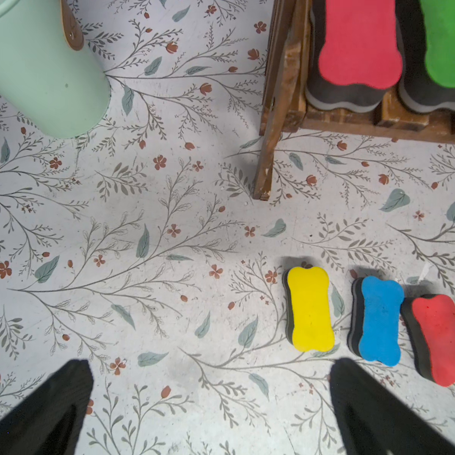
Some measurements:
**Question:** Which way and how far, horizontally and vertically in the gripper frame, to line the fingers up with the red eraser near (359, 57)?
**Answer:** 0.070 m right / 0.100 m up

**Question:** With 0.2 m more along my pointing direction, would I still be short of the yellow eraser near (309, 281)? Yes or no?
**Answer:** no

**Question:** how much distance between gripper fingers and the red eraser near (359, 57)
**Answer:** about 0.143 m

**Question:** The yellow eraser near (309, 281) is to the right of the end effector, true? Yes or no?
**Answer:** yes

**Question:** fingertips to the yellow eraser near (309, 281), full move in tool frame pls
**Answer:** 0.097 m right / 0.064 m down / 0.131 m forward

